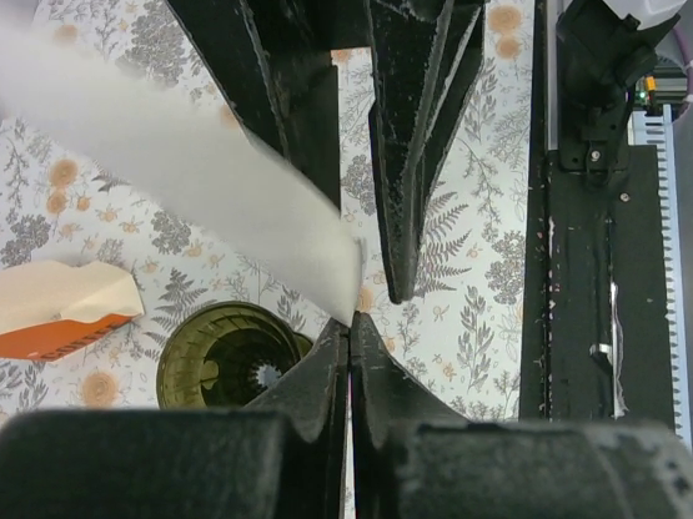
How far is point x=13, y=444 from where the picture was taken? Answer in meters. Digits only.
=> 0.03
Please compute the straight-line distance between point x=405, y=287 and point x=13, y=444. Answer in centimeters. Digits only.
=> 11
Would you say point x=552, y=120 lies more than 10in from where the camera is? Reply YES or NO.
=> YES
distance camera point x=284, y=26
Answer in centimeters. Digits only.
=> 12
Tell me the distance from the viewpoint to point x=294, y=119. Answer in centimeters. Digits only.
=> 12
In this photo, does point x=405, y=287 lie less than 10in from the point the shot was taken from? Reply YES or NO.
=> YES
